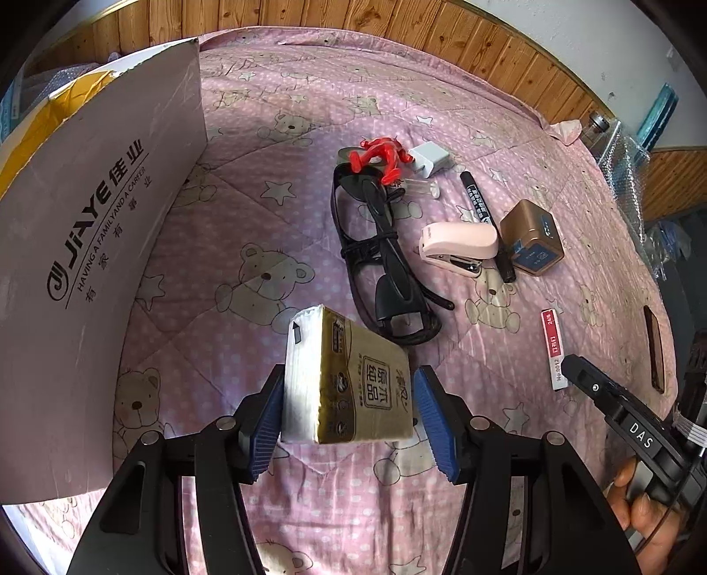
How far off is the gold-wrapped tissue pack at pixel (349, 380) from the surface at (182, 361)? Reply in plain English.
The actual distance between the surface at (182, 361) and the gold-wrapped tissue pack at pixel (349, 380) is close to 10.7 cm.

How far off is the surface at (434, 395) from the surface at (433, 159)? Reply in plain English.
The actual distance between the surface at (433, 159) and the surface at (434, 395) is close to 23.6 cm.

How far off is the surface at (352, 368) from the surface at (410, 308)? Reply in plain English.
The actual distance between the surface at (410, 308) and the surface at (352, 368) is close to 6.8 cm.

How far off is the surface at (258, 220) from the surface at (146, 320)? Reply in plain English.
The actual distance between the surface at (146, 320) and the surface at (258, 220) is close to 10.9 cm.

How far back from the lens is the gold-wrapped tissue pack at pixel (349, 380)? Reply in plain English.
The gold-wrapped tissue pack at pixel (349, 380) lies at roughly 10.1 cm from the camera.

